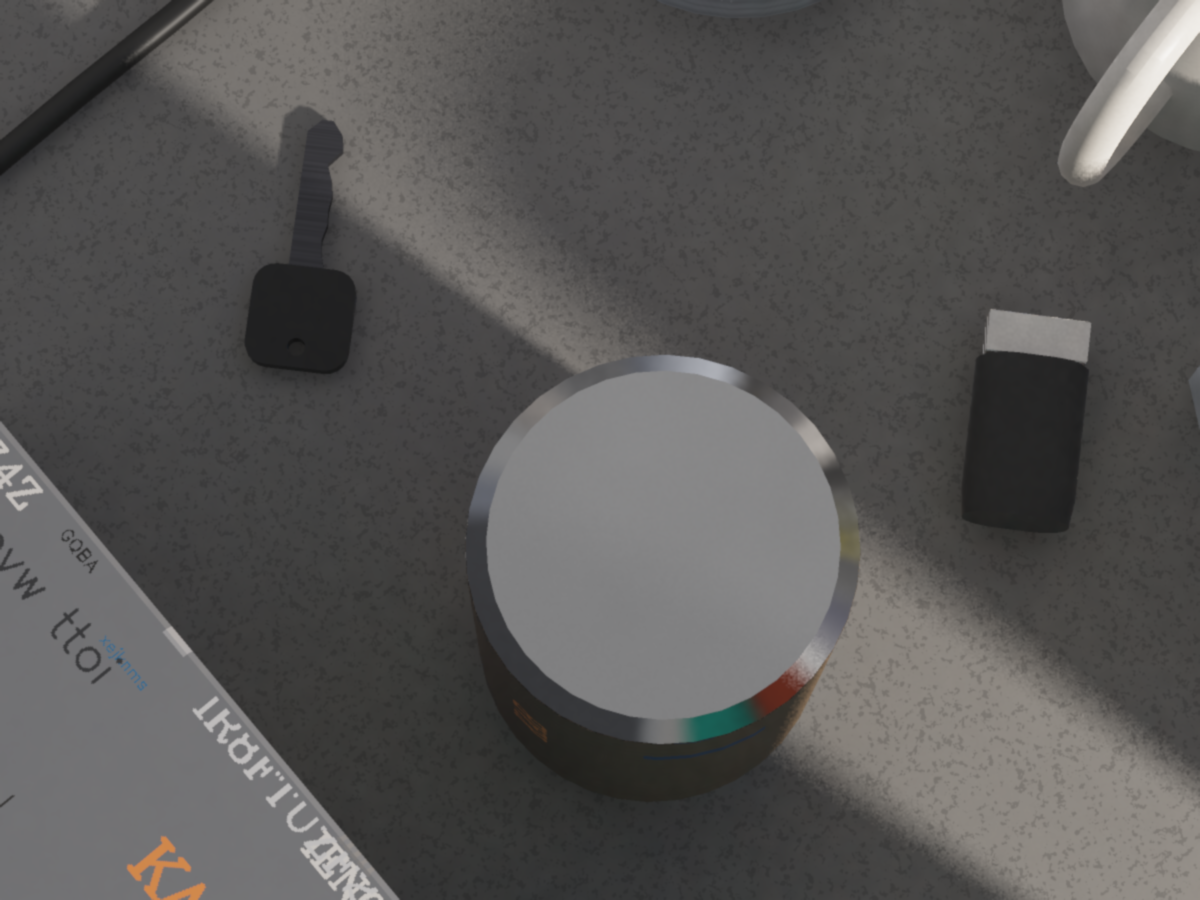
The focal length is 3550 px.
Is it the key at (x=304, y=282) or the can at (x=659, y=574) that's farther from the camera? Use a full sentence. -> Of the two, the key at (x=304, y=282) and the can at (x=659, y=574), the farther is the key.
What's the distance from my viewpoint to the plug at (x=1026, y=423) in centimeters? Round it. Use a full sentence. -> The estimated depth of the plug at (x=1026, y=423) from the camera is 76 centimeters.
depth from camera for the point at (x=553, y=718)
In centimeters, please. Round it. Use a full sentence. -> The distance between the camera and the point at (x=553, y=718) comes out to 67 centimeters.
